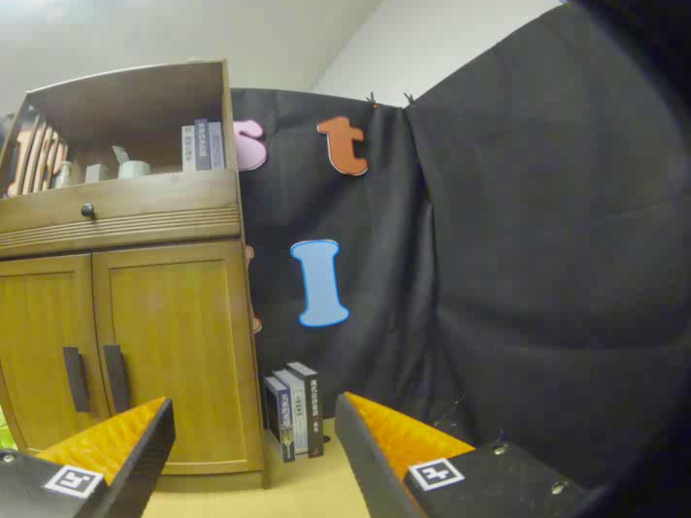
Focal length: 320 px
Depth to the cabinet @ [117, 323], please. (in m)
around 0.421m
What's the camera depth reading for the spot at [488, 246] in m?
around 0.930m
I need to know: is the spot at [328, 141] nearer the camera than the spot at [516, 224] is? Yes or no?
no
The spot at [290, 501] — depth in m?
around 0.460m
Guess how far the spot at [162, 218] is from the lens. (in m)
around 0.483m
Less than 0.31m from the camera: is that where the spot at [127, 180] is? Yes or no?
no
Distance of the spot at [309, 205] from camera < 0.8m? Yes or no?
no
